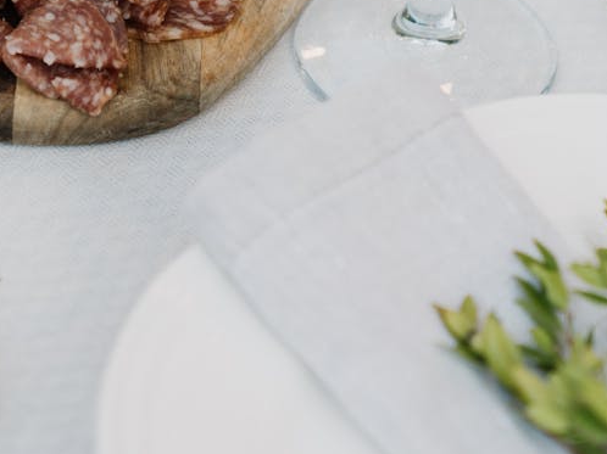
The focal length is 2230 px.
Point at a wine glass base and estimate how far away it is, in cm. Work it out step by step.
Pixel: (450, 65)
Opposite edges: (296, 29), (555, 51)
Size in the image = √((555 − 296)² + (51 − 29)²) = 260 px
Real size ≈ 8.2 cm
Depth = focal length × real size ÷ size in the image = 2230 × 8.2 ÷ 260 = 70.3 cm
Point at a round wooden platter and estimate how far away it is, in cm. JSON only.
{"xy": [149, 68], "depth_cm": 67.4}
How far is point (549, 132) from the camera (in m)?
0.613
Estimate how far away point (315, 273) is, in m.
0.568
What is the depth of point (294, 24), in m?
0.714
